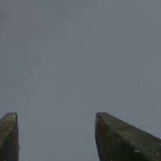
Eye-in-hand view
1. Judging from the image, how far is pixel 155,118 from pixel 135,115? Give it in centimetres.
1.7 centimetres
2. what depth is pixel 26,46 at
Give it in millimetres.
It's 300 millimetres away.
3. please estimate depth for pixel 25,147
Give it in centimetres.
Maybe 22.7 centimetres.
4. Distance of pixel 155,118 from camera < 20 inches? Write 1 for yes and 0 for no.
1
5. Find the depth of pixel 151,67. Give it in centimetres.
Maybe 28.4 centimetres.
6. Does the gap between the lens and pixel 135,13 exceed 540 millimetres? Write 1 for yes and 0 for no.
0
